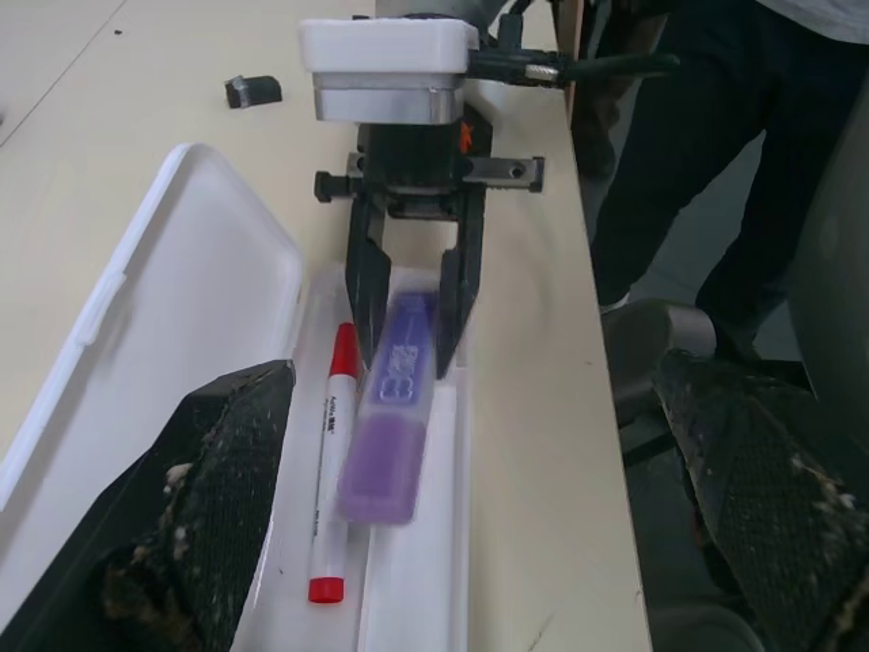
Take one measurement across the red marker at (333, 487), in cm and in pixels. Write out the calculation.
Physical size ≈ 12.6 cm
Opposite edges: (324, 604), (347, 323)
Size in the image = sqrt((347 - 324)^2 + (604 - 323)^2) = 282 px
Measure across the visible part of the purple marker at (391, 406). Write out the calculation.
Physical size ≈ 2.6 cm
Opposite edges: (362, 402), (429, 412)
Size in the image = sqrt((429 - 362)^2 + (412 - 402)^2) = 68 px
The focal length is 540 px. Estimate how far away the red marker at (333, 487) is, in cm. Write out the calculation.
Distance = focal length * physical size / size in the image = 540 * 12.6 / 282 = 24.1 cm
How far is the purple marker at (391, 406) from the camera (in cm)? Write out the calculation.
Distance = focal length * physical size / size in the image = 540 * 2.6 / 68 = 20.6 cm
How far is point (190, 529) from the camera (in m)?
0.061
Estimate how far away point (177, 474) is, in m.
0.063
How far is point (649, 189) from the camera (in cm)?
84.0
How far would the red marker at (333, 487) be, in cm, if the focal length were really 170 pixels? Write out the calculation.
Distance = focal length * physical size / size in the image = 170 * 12.6 / 282 = 7.6 cm
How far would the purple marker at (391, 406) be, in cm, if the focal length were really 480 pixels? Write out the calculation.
Distance = focal length * physical size / size in the image = 480 * 2.6 / 68 = 18.4 cm
